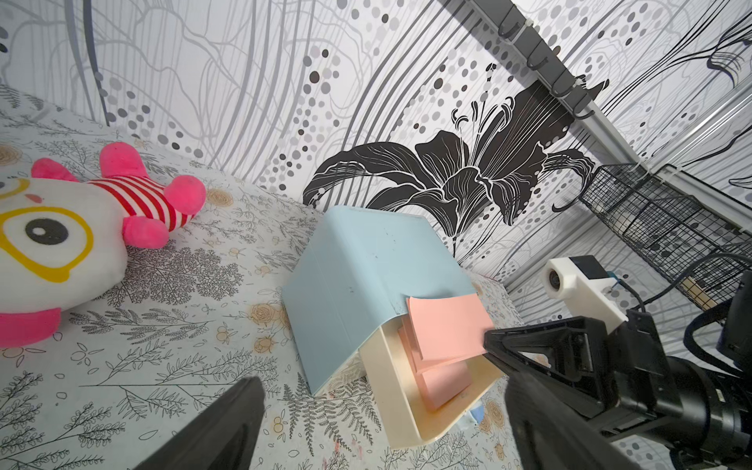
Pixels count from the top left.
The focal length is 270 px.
Zoomed in at the top of this image and scrolling down, which of the pink sticky note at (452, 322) or the plush toy comes into view first?
(A) the pink sticky note
(B) the plush toy
=> (B)
In a horizontally mirrored copy of this shot, the pink sticky note sits on which side of the plush toy, left or right?
(A) right
(B) left
=> (B)
If this photo were rotated a quarter turn clockwise, would the plush toy end up below or above the pink sticky note?
(A) below
(B) above
=> (B)
